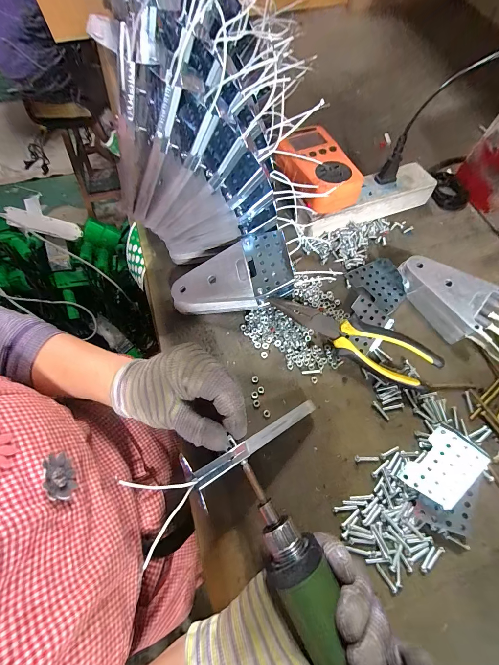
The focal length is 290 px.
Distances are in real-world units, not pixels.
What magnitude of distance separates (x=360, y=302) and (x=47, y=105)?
112.0cm

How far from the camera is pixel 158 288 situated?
360 mm

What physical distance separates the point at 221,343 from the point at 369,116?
48.8 cm

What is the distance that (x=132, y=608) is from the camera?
0.219m

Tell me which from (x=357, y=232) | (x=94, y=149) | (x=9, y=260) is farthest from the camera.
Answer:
(x=94, y=149)

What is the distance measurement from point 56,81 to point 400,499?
1019 millimetres

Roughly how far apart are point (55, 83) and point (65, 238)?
356mm

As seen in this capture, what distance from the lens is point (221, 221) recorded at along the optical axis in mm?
319

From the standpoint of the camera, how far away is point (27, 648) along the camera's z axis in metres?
0.149

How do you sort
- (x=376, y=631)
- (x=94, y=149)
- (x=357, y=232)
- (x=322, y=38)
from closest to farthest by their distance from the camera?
(x=376, y=631)
(x=357, y=232)
(x=322, y=38)
(x=94, y=149)

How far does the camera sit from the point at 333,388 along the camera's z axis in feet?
1.016

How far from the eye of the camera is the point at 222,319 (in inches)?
13.48

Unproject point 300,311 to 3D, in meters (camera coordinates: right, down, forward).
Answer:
(0.055, -0.021, 0.316)

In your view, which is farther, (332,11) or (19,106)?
(19,106)

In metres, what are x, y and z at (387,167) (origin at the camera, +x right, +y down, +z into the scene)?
(0.174, -0.207, 0.382)

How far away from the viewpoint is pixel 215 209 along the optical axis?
0.293 meters

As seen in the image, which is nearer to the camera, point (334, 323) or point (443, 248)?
point (334, 323)

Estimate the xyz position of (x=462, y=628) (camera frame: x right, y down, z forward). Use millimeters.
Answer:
(176, 246, 227)

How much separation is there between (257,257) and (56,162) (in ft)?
5.590

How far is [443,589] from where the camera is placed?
0.238 metres

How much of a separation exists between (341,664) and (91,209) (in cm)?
165.4

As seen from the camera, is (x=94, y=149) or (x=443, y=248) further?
(x=94, y=149)

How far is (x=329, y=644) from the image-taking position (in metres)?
0.171
